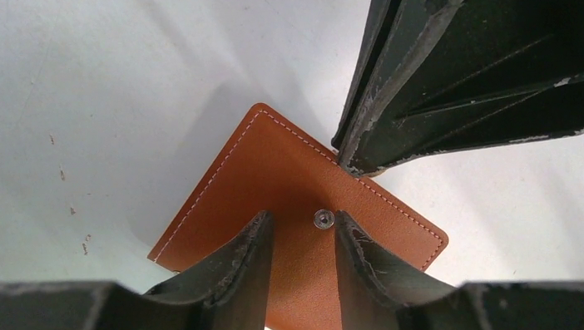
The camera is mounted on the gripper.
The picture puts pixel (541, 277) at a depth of 0.222 meters.
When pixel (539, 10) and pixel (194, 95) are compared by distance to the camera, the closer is pixel (539, 10).
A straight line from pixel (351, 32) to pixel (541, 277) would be 0.197 meters long.
